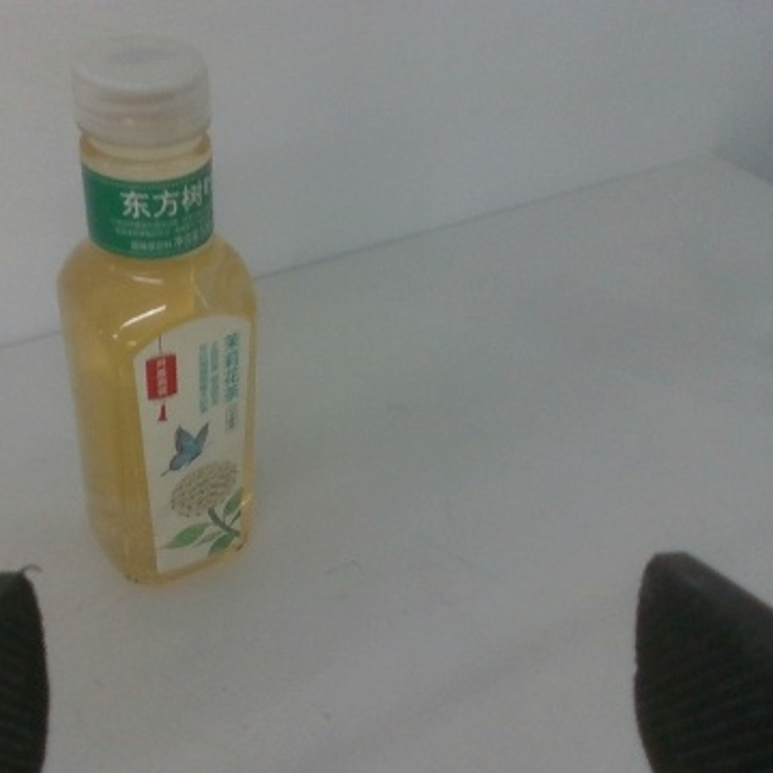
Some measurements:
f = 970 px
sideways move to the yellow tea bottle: Left: 0.052 m.
